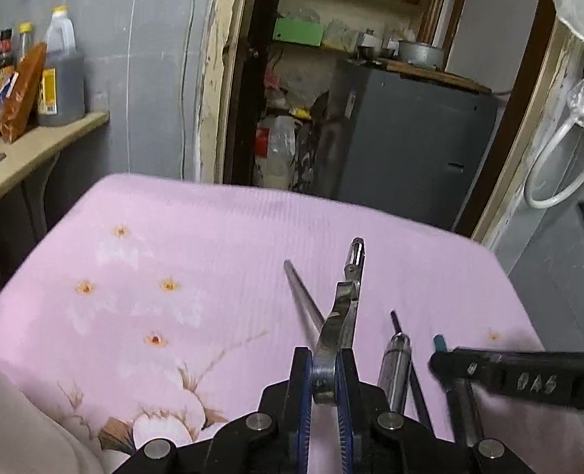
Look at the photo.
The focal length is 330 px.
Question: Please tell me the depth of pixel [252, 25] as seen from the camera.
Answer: 120.6 centimeters

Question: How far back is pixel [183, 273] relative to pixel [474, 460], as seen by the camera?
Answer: 18.1 centimeters

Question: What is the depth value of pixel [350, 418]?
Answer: 7.5 centimeters

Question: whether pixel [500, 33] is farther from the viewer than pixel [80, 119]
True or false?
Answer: true

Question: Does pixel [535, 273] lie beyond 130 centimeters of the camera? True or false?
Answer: false

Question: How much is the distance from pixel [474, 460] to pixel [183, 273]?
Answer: 21.9 centimeters

